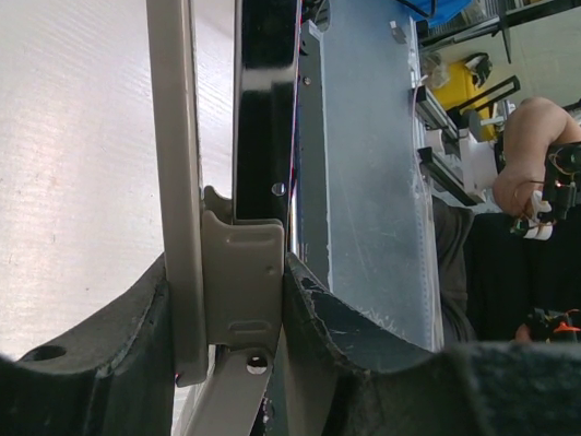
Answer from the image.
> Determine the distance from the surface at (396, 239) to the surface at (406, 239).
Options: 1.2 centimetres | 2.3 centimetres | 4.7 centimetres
4.7 centimetres
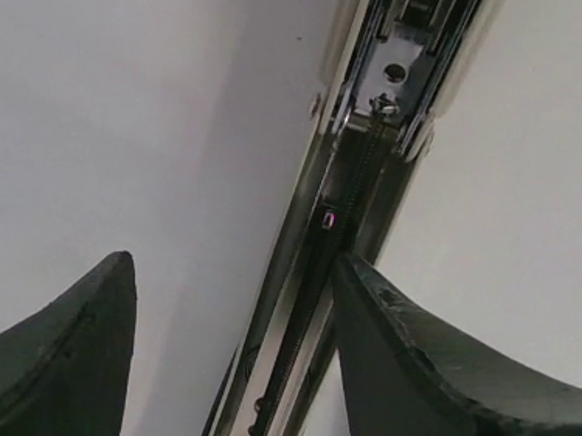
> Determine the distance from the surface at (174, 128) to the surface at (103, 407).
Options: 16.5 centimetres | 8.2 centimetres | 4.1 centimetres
8.2 centimetres
